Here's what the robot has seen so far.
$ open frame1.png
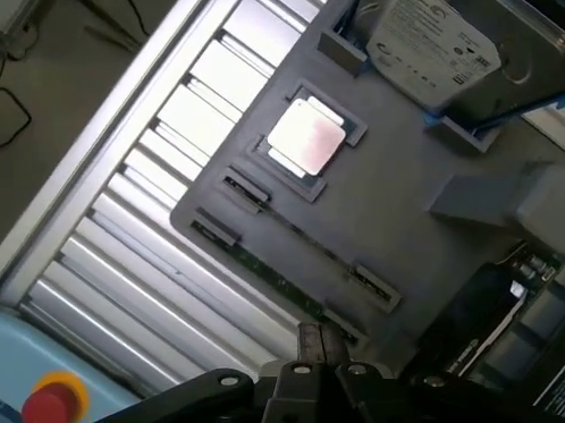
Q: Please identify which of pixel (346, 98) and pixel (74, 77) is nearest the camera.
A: pixel (346, 98)
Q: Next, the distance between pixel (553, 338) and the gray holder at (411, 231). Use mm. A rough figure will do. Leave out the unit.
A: 127
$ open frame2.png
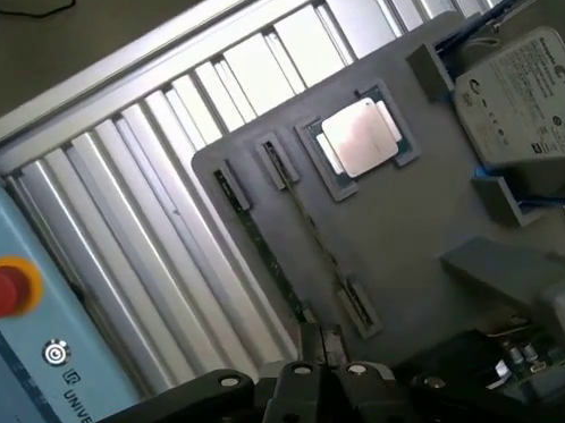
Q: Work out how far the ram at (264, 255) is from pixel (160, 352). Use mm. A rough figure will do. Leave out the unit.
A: 106
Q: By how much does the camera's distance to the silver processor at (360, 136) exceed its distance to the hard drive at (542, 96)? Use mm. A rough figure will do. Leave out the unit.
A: 82
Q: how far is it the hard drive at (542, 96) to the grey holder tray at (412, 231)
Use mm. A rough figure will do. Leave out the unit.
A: 125
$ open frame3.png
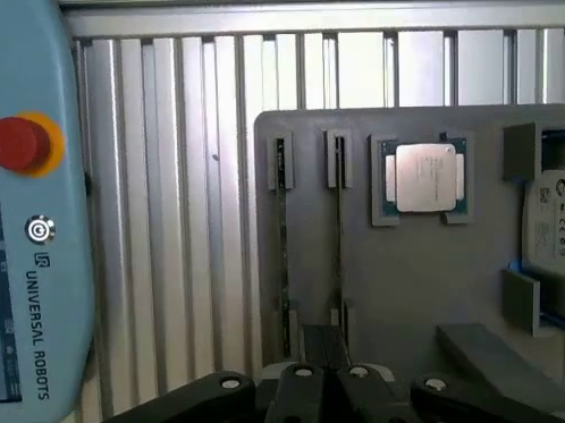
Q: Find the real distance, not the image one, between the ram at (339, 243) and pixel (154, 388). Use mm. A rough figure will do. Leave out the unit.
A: 163
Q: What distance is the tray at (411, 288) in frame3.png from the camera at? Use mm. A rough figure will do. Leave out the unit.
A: 296
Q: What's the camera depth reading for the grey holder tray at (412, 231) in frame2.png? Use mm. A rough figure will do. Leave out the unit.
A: 304
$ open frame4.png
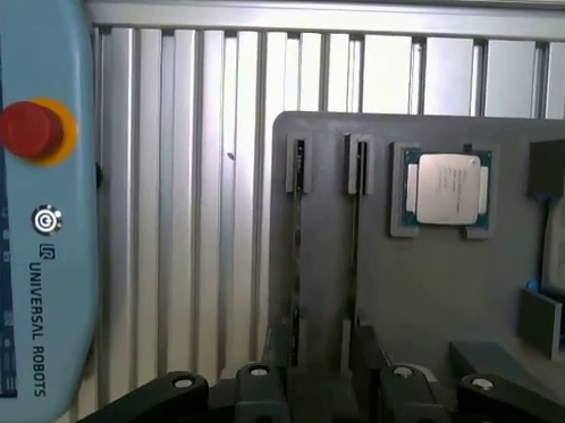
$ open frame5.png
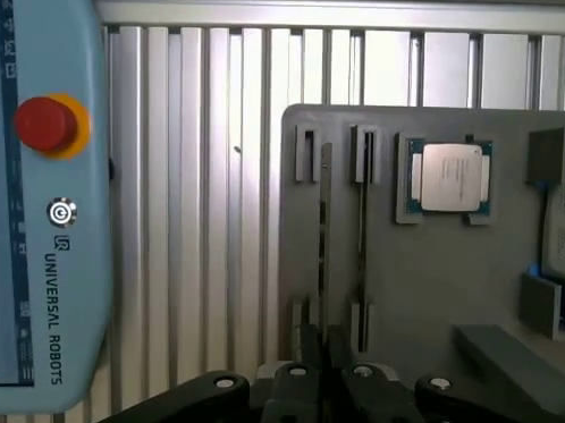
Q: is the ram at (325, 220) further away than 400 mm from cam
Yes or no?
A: No.
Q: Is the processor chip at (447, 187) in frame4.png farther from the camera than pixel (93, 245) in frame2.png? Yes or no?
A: No.
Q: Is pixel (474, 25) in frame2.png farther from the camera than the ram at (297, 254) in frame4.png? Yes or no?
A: No.
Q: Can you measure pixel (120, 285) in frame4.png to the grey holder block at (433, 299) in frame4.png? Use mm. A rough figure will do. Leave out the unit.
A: 204
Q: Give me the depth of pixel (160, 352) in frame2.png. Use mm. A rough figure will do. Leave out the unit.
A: 320
